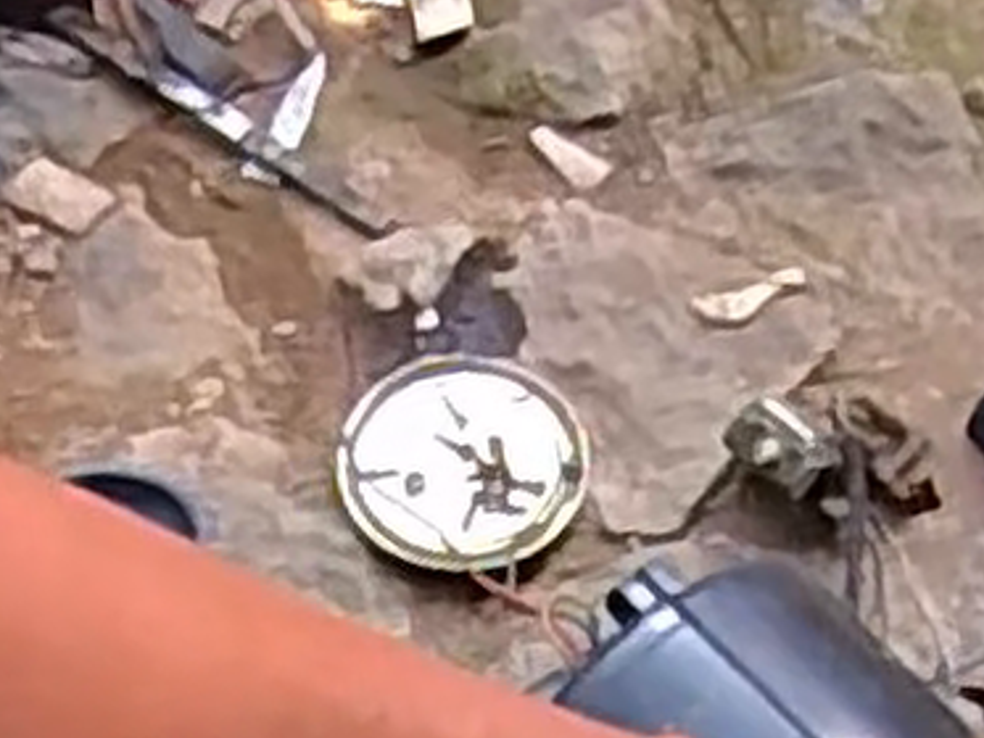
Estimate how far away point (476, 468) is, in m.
0.908
